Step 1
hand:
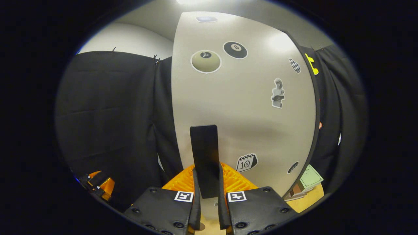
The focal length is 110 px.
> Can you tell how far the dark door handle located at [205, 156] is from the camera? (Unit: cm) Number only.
11.5
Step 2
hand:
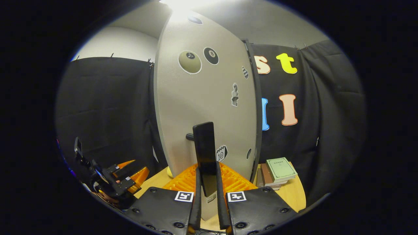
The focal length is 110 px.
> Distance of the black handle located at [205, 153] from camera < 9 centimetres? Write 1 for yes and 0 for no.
0
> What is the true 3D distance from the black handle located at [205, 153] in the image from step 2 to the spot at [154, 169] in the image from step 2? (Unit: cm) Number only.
124.6
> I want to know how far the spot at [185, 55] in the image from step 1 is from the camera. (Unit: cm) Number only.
13.3
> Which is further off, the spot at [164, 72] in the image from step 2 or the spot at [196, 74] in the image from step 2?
spot at [196, 74] in the image from step 2
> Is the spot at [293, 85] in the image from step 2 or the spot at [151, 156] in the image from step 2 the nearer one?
spot at [293, 85] in the image from step 2
